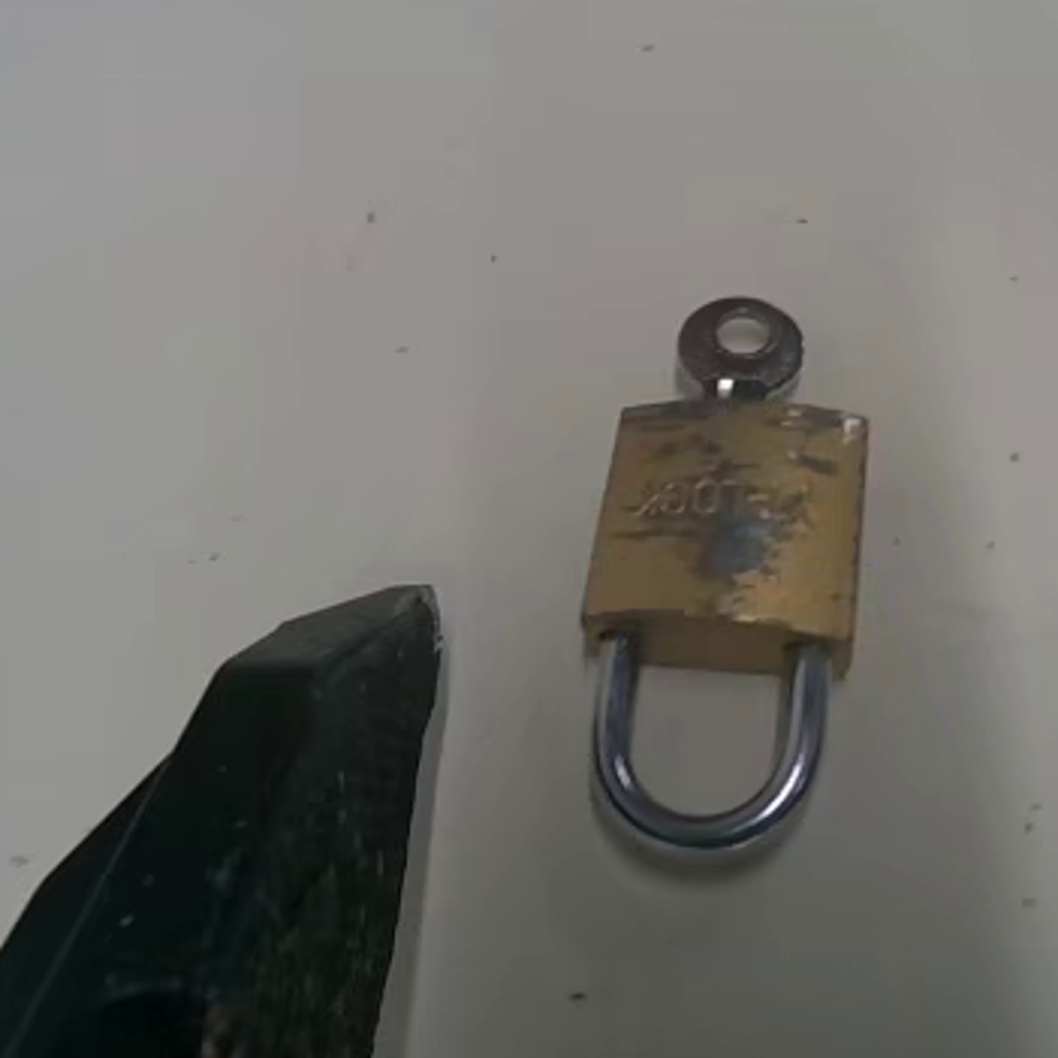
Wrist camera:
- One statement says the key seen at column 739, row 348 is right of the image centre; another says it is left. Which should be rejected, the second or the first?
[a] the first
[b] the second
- [b] the second
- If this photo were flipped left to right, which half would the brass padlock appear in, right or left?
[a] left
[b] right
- [a] left
